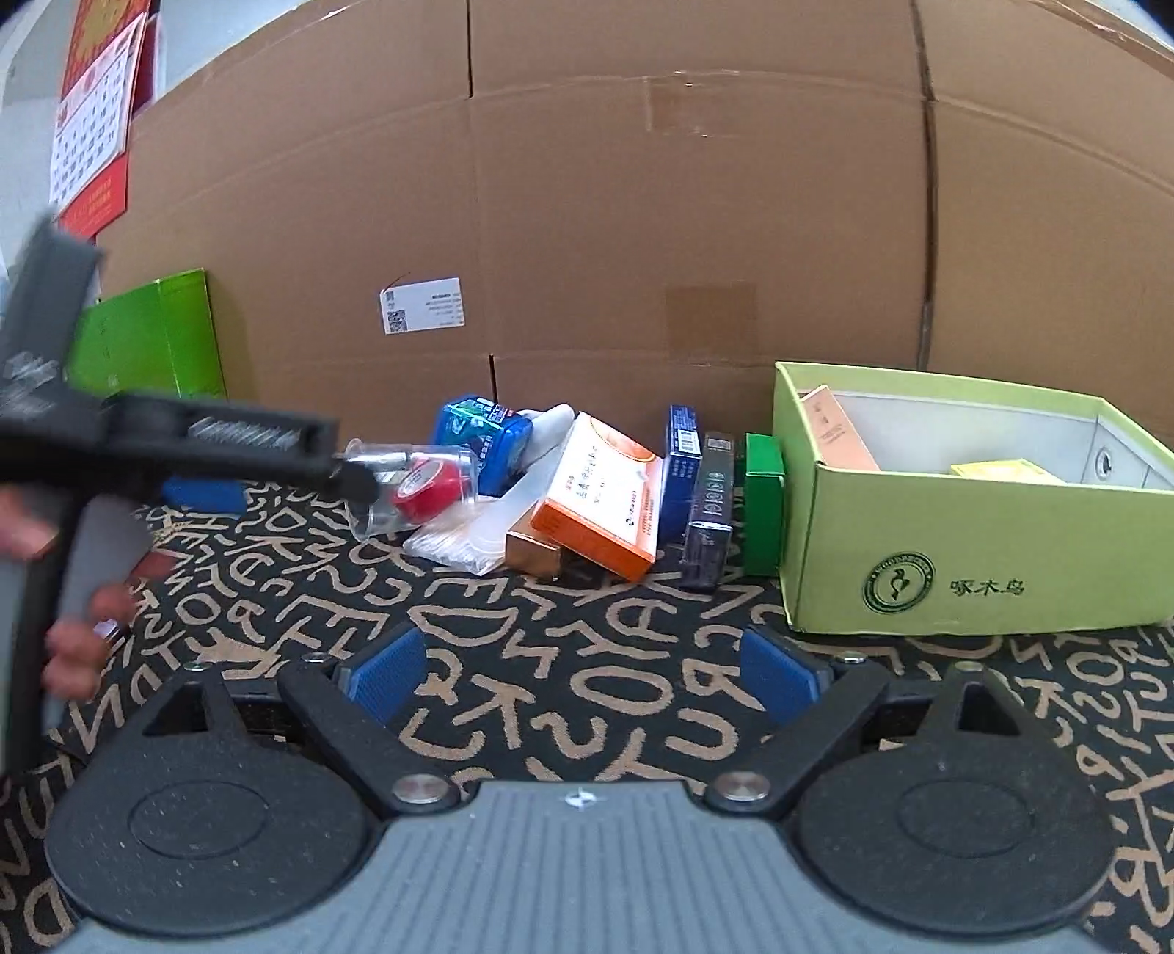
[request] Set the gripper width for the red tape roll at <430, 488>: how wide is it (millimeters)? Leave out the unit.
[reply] 46
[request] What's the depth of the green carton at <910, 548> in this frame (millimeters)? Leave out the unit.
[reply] 207
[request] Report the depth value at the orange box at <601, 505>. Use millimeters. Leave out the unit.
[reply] 302
